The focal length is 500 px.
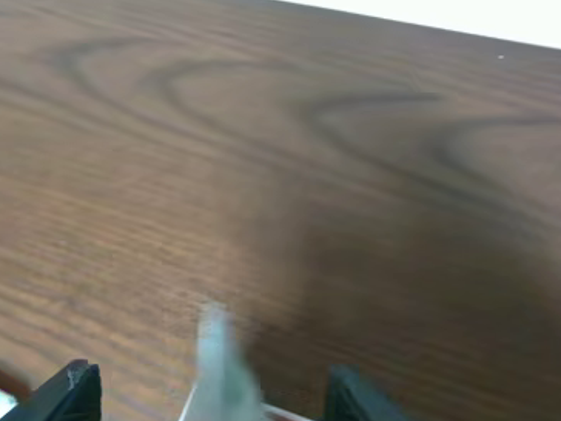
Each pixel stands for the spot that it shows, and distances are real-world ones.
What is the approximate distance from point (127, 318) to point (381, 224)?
0.17 m

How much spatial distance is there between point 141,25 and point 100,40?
3.4 cm

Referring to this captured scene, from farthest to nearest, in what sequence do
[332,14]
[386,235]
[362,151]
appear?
1. [332,14]
2. [362,151]
3. [386,235]

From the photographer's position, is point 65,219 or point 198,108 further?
point 198,108

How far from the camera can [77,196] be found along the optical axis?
1.061 feet

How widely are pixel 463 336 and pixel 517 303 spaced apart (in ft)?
0.13

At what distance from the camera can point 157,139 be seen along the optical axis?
347 mm

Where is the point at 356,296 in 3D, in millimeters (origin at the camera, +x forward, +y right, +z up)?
(310, 45, -52)

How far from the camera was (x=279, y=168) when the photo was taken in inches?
13.52

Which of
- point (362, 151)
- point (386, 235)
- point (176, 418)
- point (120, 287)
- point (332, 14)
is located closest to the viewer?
point (176, 418)

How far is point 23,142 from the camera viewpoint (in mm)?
338

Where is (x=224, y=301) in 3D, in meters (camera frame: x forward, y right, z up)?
(0.302, -0.035, -0.055)

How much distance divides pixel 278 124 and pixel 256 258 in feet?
0.33

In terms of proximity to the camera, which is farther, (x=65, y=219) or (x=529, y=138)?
(x=529, y=138)

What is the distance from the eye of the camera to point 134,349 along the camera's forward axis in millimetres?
285

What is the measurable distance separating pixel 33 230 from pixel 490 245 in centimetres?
29.2

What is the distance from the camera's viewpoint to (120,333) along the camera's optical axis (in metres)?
0.29

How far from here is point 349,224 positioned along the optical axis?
33.0cm

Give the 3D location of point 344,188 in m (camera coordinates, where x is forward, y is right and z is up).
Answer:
(0.341, 0.041, 0.014)

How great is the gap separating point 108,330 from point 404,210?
7.92 inches

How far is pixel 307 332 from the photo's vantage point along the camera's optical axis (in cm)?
29.8

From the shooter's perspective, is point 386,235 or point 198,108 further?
point 198,108

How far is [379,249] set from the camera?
1.064 ft
